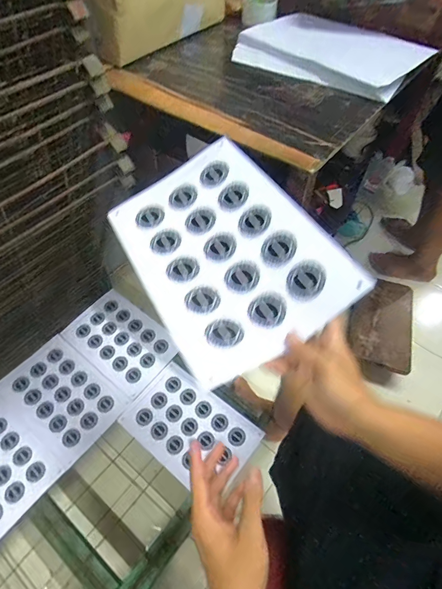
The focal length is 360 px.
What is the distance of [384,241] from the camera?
1.518 metres

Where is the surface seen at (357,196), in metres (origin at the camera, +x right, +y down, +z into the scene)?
(0.641, -0.463, 1.673)

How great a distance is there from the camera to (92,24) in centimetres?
67.9

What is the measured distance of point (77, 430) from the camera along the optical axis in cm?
93.0

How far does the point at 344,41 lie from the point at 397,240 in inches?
36.66

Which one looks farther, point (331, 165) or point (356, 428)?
point (331, 165)

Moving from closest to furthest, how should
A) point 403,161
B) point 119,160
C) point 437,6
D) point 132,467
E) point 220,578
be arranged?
1. point 220,578
2. point 119,160
3. point 437,6
4. point 132,467
5. point 403,161

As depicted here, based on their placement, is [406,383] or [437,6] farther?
[406,383]

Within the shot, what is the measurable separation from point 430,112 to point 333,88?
3.431ft

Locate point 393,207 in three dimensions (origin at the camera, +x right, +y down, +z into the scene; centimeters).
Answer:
(86.4, -43.8, 178.8)

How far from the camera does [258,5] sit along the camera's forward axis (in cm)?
91.1

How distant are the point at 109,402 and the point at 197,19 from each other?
0.970 m

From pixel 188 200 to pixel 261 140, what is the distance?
0.509 ft

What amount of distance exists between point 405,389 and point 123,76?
3.682 feet

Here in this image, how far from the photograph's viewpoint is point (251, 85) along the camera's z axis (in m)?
0.664

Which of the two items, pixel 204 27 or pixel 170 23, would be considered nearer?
pixel 170 23

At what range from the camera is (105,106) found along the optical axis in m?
0.517

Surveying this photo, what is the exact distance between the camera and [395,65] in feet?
2.576

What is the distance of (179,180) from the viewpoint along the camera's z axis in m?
0.539

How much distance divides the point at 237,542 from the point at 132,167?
51.9 cm

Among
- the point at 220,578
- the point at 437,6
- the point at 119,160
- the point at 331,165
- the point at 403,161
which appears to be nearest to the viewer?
the point at 220,578

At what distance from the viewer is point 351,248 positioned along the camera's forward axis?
1523 millimetres

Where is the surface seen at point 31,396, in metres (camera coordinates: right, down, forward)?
(-0.517, 0.278, 0.971)
